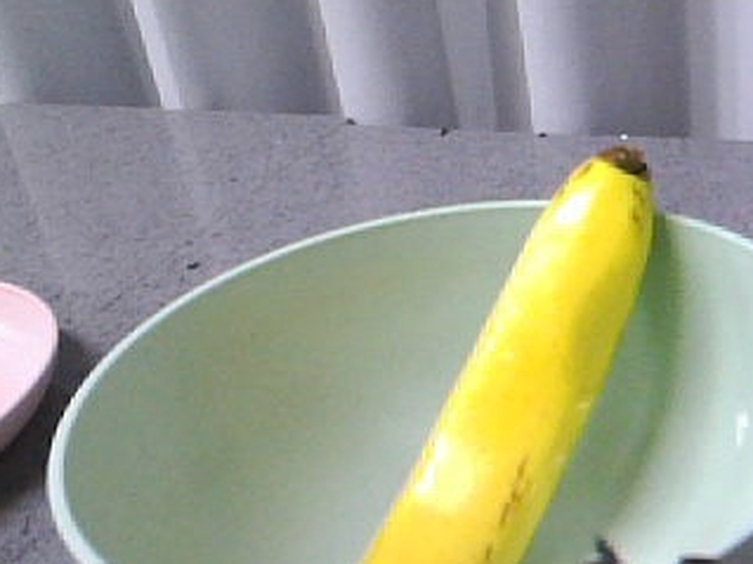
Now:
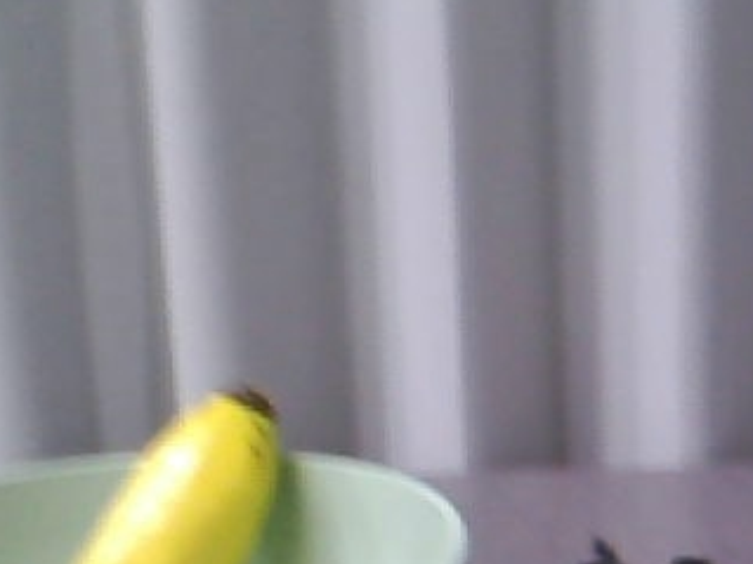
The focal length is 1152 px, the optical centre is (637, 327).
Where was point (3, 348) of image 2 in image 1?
[358, 2]
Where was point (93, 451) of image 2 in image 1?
[444, 101]
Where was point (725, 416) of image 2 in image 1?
out of view
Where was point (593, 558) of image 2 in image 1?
on the gripper
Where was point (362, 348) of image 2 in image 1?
[693, 4]
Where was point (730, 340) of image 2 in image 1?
out of view
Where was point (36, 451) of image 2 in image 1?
[399, 110]
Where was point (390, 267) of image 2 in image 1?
out of view
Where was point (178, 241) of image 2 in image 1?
out of view
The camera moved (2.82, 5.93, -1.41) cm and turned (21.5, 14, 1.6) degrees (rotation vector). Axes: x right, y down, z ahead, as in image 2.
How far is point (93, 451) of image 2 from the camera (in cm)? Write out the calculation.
Same point in image 1: (444, 101)
Lens distortion: small
Without the rotation = (444, 101) rotated by (-21.5, -14, -1.6) degrees = (133, 550)
Disparity in y = 550 - 451 = 99 px
Pixels from centre = 550 - 327 = 223 px
Depth = (focal length * move down - pixels from centre * move ahead) / disparity = (1152 * 5.93 - 223 * (-1.41)) / 99 = (6831.36 - (-314.43)) / 99 = 7145.79 / 99 = 72.2 cm
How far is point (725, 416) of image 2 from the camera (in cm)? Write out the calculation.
Same point in image 1: out of view, so can't triangulate
Depth by eye: about 68.0 cm
